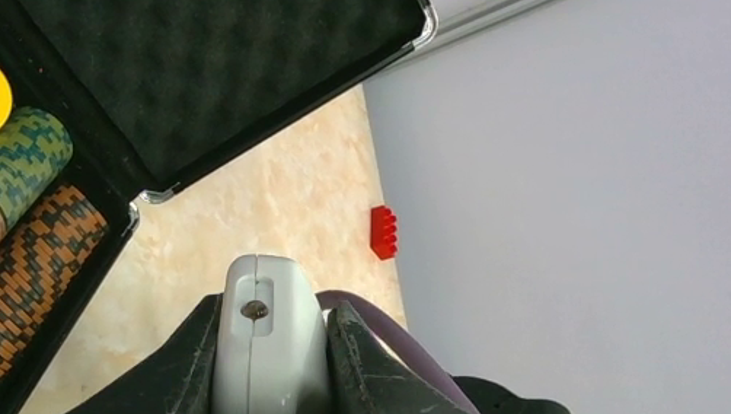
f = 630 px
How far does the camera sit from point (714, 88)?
Around 0.807 m
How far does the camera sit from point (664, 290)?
Around 0.776 m
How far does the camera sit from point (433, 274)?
Around 0.898 m
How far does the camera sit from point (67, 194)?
Around 0.325 m
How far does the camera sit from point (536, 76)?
Around 0.902 m
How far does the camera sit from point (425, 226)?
Around 0.918 m
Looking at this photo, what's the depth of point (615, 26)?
Around 0.872 m
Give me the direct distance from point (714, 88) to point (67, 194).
Around 0.755 m
